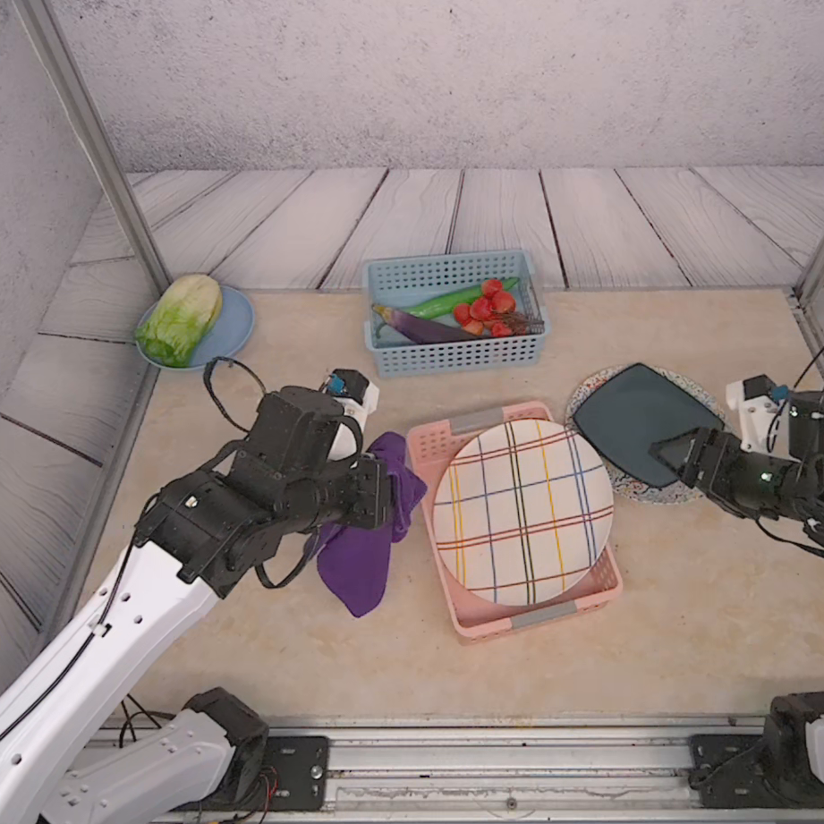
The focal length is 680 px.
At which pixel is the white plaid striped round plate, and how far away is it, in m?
(523, 513), 0.905 m
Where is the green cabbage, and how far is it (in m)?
(194, 301), 1.149 m
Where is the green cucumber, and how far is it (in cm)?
(435, 309), 118.4 cm
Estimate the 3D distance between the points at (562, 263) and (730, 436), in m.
0.59
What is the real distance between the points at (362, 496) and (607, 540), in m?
0.36
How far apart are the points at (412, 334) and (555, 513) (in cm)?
40.4
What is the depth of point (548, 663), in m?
0.83
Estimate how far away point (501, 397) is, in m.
1.09
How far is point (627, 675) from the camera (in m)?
0.82
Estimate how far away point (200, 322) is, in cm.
112.6
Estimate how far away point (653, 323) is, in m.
1.19
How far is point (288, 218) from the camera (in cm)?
115.4
